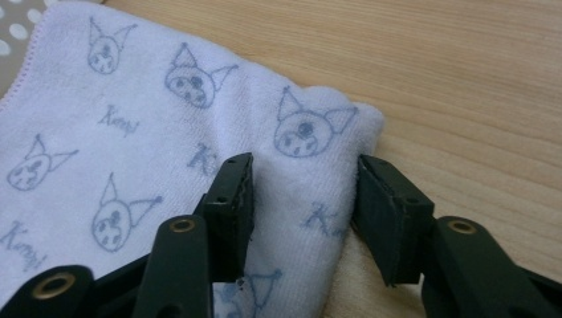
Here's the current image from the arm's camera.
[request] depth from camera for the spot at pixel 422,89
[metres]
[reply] Roughly 0.128 metres.
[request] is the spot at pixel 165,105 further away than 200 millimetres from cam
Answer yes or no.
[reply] No
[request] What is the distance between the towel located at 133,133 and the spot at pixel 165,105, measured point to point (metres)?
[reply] The distance is about 0.017 metres.
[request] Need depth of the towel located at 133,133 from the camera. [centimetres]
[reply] Maybe 11.1 centimetres.
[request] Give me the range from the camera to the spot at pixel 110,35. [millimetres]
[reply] It's 127 millimetres away.
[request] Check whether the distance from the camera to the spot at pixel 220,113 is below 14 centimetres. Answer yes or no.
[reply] Yes
